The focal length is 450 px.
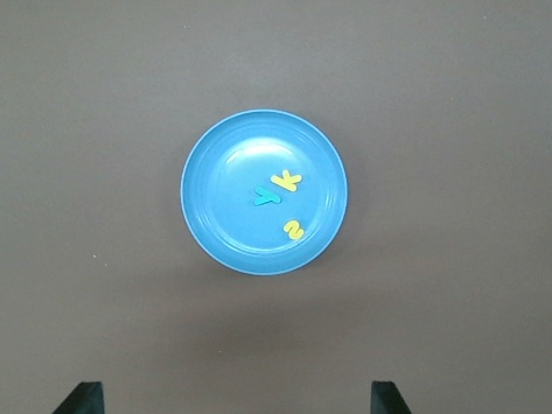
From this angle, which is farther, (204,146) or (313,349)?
(313,349)

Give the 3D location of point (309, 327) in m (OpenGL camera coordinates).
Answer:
(0.043, -0.155, -0.581)

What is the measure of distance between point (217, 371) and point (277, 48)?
0.41 m

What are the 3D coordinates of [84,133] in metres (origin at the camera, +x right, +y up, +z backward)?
(-0.234, 0.090, -0.550)

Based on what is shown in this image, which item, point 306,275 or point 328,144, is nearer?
point 328,144

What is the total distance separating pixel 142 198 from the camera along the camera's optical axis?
560mm

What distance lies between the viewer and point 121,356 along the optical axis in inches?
22.87

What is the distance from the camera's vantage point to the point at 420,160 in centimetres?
56.1

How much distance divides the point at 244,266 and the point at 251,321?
82 mm

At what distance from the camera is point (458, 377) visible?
592mm

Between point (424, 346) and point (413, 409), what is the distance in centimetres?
8.9

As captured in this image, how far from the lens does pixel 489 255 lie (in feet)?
1.89

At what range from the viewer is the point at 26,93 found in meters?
0.54

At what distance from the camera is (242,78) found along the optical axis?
1.794 ft

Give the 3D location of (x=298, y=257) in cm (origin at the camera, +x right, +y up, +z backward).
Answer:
(2.7, -6.1, -55.1)

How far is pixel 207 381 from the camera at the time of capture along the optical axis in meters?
0.59

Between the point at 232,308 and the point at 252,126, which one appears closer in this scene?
the point at 252,126

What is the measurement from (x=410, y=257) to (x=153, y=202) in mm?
330

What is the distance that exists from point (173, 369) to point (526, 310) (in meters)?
0.47

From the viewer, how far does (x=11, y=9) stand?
1.749 feet

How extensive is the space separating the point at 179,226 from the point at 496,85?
424mm
